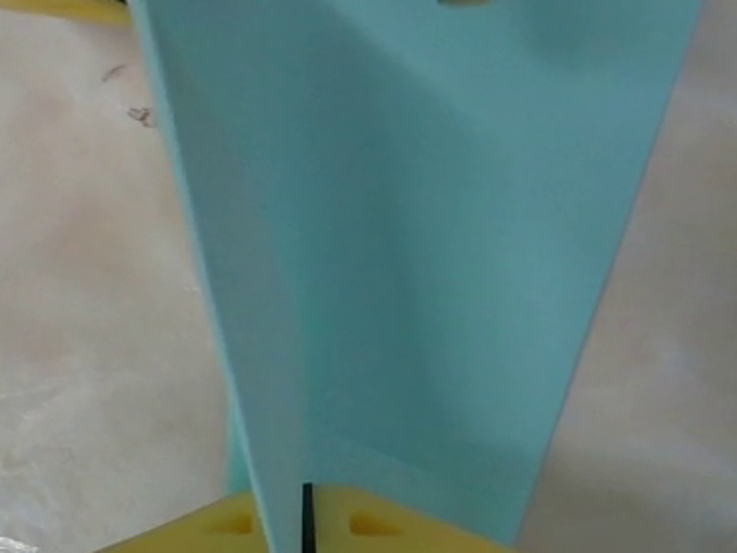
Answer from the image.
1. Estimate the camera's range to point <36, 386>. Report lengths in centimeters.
11.1
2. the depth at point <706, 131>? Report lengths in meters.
0.120
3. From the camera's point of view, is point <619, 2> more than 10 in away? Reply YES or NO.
NO.
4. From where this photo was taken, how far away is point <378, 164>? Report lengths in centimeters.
11.7
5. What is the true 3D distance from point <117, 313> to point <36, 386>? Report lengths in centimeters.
1.6
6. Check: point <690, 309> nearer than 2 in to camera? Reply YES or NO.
NO.
